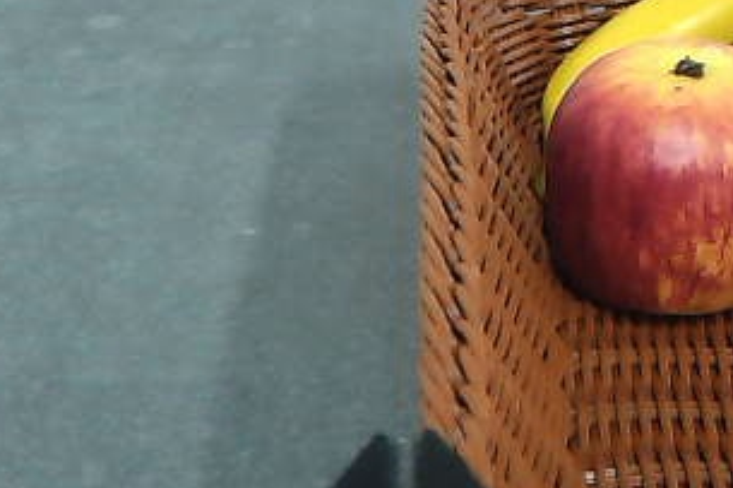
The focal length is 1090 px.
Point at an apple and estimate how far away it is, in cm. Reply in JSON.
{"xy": [674, 147], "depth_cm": 27.2}
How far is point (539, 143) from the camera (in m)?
0.386
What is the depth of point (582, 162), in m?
0.286
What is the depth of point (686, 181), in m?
0.272
